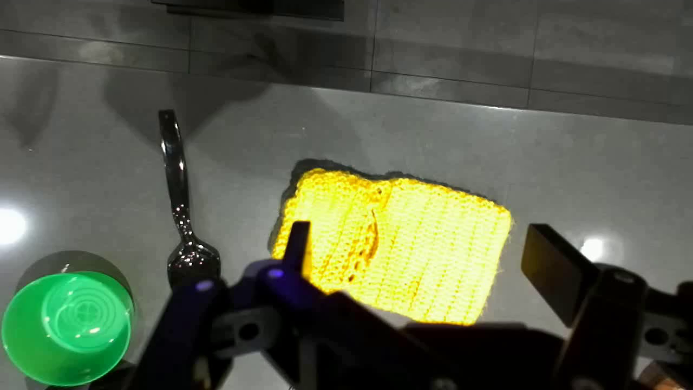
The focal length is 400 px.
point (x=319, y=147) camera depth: 46.5 cm
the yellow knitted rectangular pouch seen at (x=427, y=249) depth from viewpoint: 48.3 cm
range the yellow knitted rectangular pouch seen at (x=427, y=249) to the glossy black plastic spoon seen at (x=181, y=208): 29.0 cm
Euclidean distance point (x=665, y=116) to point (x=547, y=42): 57.8 cm
